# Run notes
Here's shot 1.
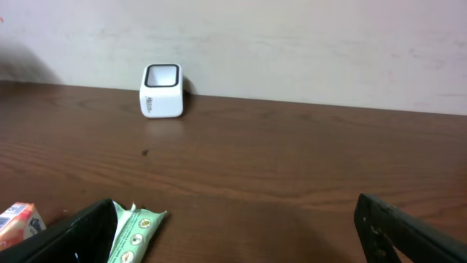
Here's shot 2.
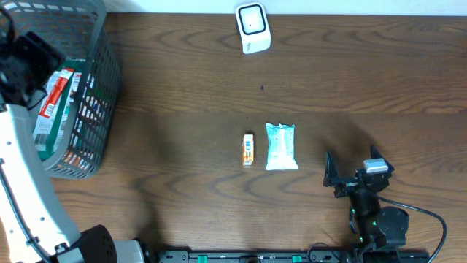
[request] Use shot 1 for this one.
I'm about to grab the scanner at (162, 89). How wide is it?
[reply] Something like 8.6 centimeters.
